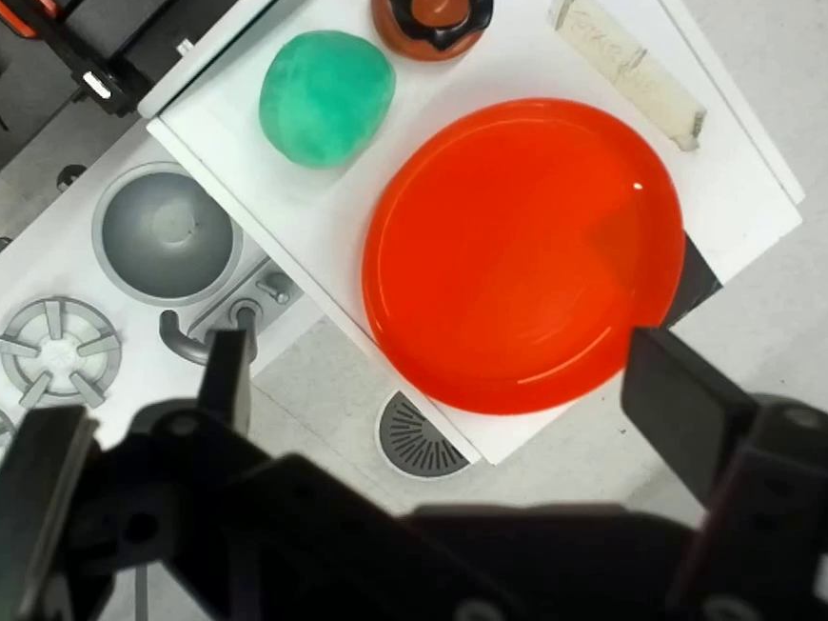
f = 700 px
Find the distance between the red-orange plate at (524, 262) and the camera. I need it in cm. 40.5
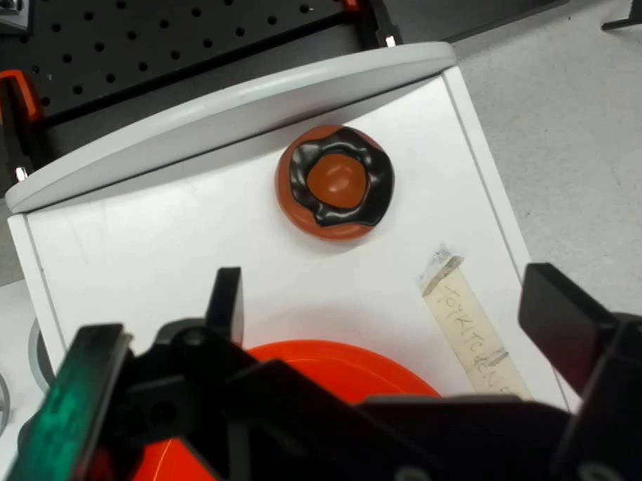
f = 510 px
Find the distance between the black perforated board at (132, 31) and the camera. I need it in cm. 38.4
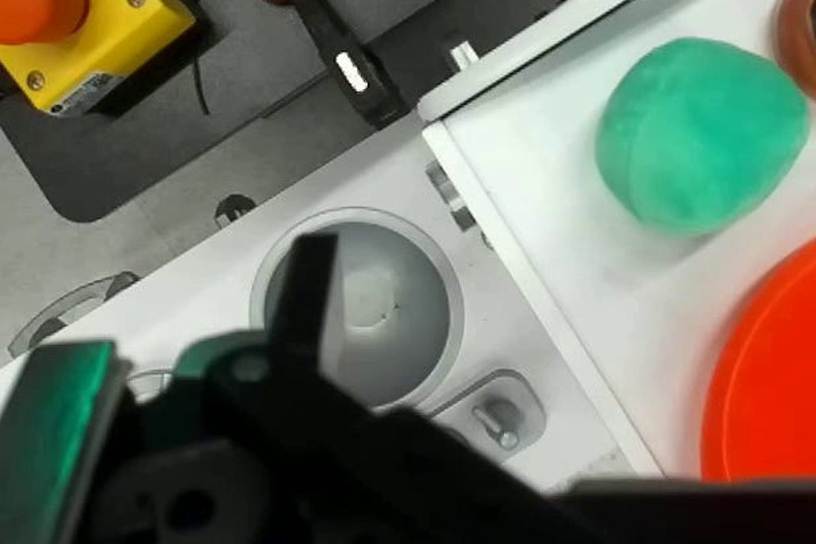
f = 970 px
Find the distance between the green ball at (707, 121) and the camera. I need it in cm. 29.8
